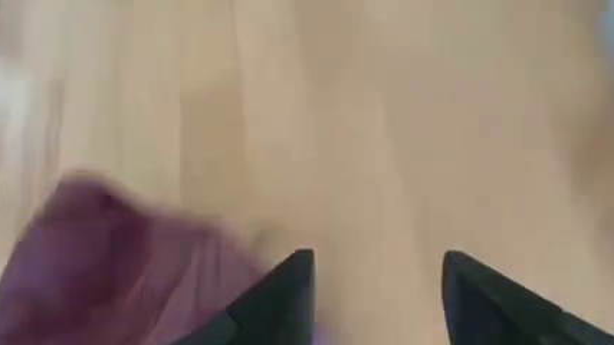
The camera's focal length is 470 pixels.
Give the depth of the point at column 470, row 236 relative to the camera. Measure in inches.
9.9
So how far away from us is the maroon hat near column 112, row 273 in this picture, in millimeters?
256
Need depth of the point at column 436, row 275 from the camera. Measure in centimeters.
24.7
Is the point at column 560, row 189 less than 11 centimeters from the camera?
No.
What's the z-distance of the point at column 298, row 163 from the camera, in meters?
0.301
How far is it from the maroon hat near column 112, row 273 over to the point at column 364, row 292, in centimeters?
13.7
